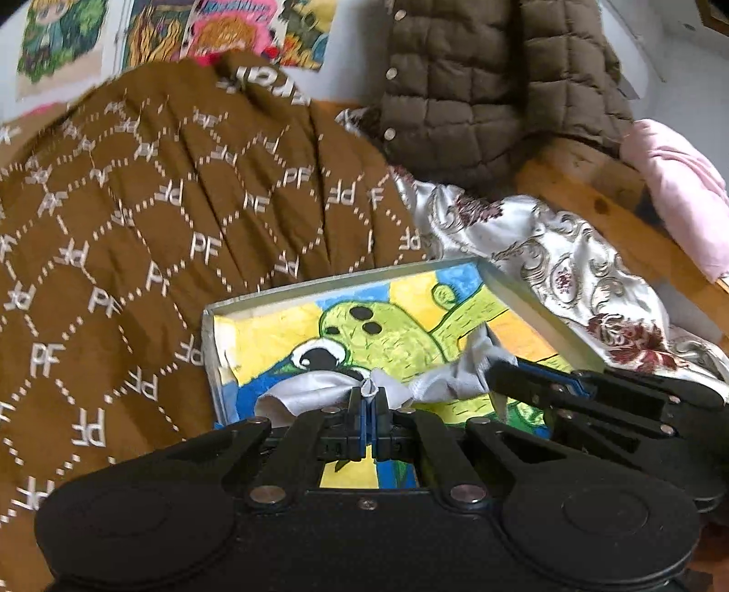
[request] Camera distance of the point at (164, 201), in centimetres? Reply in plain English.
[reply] It's 29.8 centimetres away.
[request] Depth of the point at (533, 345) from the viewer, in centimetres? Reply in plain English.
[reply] I'd estimate 36.2 centimetres.
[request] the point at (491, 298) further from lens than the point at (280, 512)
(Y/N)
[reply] Y.
